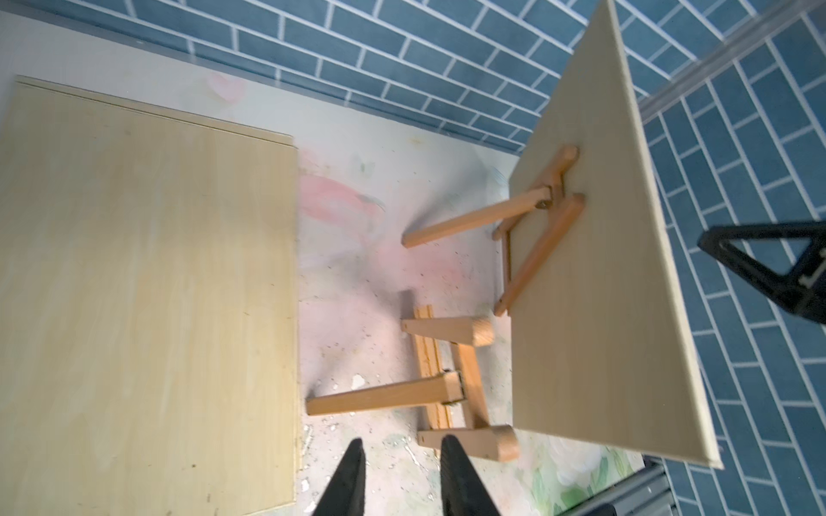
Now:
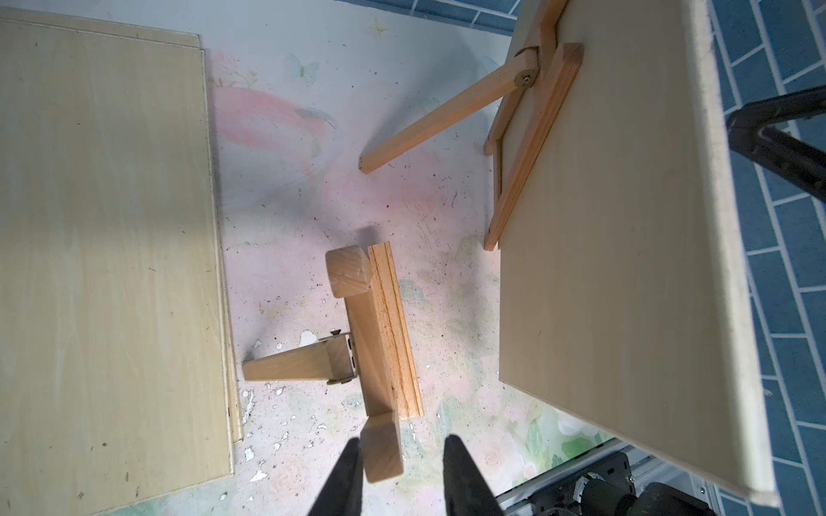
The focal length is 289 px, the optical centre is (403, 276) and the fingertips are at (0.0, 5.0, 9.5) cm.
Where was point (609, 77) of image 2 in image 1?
[605, 222]
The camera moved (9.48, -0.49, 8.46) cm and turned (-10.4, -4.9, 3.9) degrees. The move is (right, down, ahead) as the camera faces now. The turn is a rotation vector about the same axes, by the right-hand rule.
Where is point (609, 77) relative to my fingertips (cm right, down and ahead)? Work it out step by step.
In image 1: (605, 222)
Lens distortion: small, but non-square pixels can throw off triangulation
Depth ≈ 16.4 cm
Right of the camera ≈ 11.7 cm
Down from the camera ≈ -10.6 cm
Offset = (right, down, depth) - fingertips = (11.7, -10.6, 16.4) - (0.0, 5.0, 9.5) = (11.7, -15.6, 6.9) cm
Is that point where the fingertips would close? no
